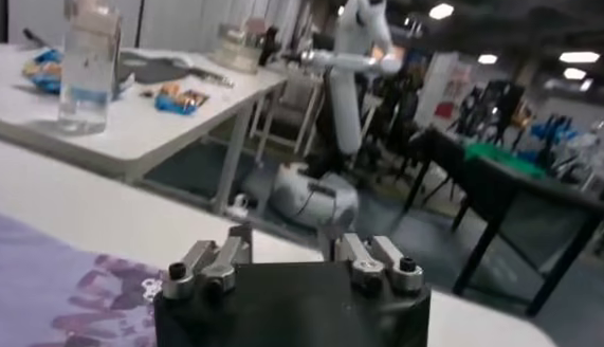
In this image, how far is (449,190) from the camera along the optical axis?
4.05 m

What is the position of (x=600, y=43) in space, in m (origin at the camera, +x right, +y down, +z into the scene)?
(4.637, -2.014, 5.569)

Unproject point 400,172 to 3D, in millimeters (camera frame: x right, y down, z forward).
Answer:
(1038, -5, 3743)

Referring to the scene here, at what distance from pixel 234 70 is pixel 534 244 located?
2071 mm

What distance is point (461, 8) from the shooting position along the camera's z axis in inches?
225.76

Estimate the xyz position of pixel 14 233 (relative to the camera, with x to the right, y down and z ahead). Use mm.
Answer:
(-256, 53, 302)

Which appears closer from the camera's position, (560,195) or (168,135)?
(168,135)

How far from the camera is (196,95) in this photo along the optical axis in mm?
984

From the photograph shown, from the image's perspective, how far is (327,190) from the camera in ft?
7.03

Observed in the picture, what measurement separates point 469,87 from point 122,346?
5239 mm

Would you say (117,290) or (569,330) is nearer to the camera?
(117,290)

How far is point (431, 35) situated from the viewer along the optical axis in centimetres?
590.2

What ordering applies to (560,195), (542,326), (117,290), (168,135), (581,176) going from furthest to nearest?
(581,176) → (542,326) → (560,195) → (168,135) → (117,290)

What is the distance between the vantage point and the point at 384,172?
3.79 meters

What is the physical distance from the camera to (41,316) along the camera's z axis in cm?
23.8

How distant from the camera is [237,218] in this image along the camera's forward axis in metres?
1.99

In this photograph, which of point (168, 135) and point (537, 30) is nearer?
point (168, 135)

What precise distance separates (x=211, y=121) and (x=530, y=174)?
1907 mm

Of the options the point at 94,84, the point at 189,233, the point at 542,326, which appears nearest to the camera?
the point at 189,233

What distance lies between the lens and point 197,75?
4.474ft

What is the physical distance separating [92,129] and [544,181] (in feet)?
7.11

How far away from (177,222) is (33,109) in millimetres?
377

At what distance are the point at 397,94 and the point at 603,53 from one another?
14.500ft
